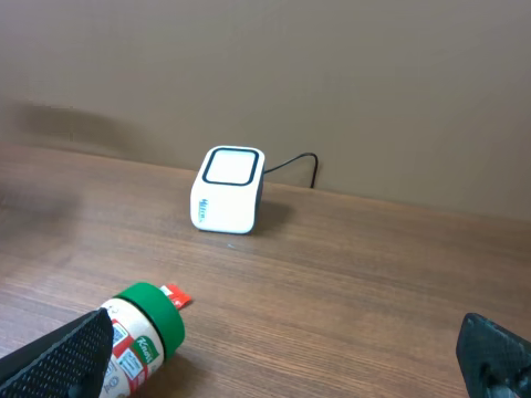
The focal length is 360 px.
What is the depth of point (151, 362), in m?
0.25
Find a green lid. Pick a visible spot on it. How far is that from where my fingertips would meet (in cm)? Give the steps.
Where the fingertips would meet: at (284, 329), depth ≈ 9.5 cm
Green lid: at (142, 293), depth ≈ 26.4 cm
Forward = object depth − fingertip depth = 26.4 − 9.5 = 16.9 cm
Right of the fingertips ≈ -10.6 cm
Down from the fingertips ≈ 3.6 cm
Total distance = √(forward² + right² + down²) = √(16.9² + (-10.6)² + 3.6²) = 20.3 cm
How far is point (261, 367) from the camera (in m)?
0.30
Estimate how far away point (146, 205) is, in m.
0.56
